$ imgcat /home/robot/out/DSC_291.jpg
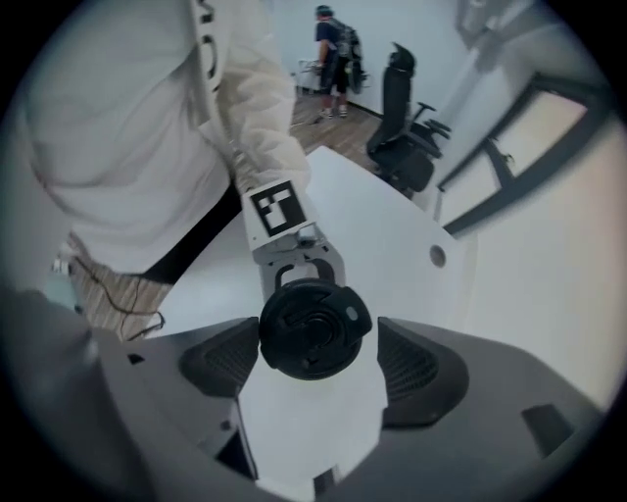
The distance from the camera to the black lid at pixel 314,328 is 98 millimeters.
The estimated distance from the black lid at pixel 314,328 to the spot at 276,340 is 29 millimeters.
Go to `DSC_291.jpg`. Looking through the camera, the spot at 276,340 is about 95 millimeters away.
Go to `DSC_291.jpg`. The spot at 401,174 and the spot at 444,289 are 950 millimeters apart.
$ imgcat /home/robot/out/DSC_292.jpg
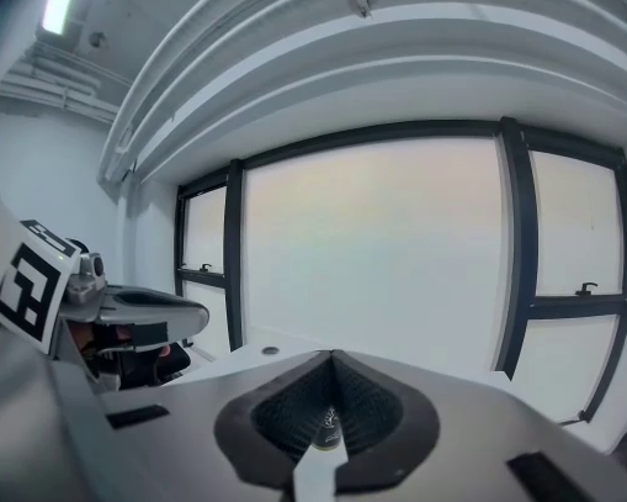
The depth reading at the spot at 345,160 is 1020 millimeters.
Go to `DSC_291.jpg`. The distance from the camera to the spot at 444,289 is 333 millimeters.
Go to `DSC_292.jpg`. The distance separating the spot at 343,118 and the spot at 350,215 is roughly 531 millimeters.
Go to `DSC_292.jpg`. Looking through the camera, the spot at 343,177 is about 1026 millimeters away.
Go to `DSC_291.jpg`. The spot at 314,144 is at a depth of 1676 millimeters.
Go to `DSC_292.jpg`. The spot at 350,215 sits 1000 millimeters from the camera.
